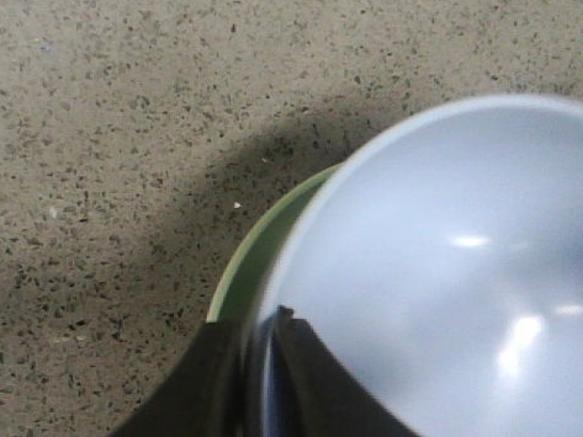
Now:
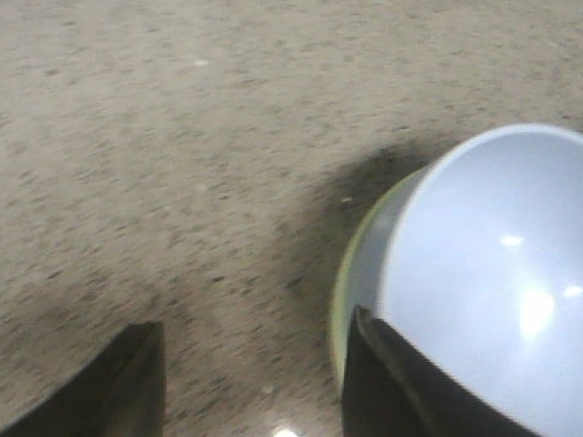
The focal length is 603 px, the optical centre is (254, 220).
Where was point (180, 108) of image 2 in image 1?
[16, 110]
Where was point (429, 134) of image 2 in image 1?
[334, 115]
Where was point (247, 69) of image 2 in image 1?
[101, 51]
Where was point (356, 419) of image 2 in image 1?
on the gripper
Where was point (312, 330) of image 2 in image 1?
hidden
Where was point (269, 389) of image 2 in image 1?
out of view
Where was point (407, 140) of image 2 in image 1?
[308, 125]
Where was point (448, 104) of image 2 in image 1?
[355, 75]
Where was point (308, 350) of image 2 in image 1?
hidden
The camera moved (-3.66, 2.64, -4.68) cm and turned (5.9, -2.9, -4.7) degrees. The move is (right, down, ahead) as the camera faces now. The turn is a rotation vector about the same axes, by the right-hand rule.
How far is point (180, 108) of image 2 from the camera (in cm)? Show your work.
In image 1: (16, 110)
Lens distortion: small
Corrected for the turn = (16, 110) rotated by (-5.9, 2.9, 4.7) degrees = (61, 157)
Disparity in x = 61 - 180 = -119 px
Pixels from centre = 61 - 254 = -193 px
Depth = (focal length * move right - pixels from centre * move ahead) / disparity = (603 * (-3.66) - (-193) * (-4.68)) / (-119) = (-2206.98 - 903.24) / (-119) = -3110.22 / (-119) = 26.1 cm
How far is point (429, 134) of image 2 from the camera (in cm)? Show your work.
In image 1: (334, 115)
Lens distortion: small
Corrected for the turn = (334, 115) rotated by (-5.9, 2.9, 4.7) degrees = (370, 186)
Disparity in x = 370 - 429 = -59 px
Pixels from centre = 370 - 254 = 116 px
Depth = (focal length * move right - pixels from centre * move ahead) / disparity = (603 * (-3.66) - 116 * (-4.68)) / (-59) = (-2206.98 - (-542.88)) / (-59) = -1664.1 / (-59) = 28.2 cm
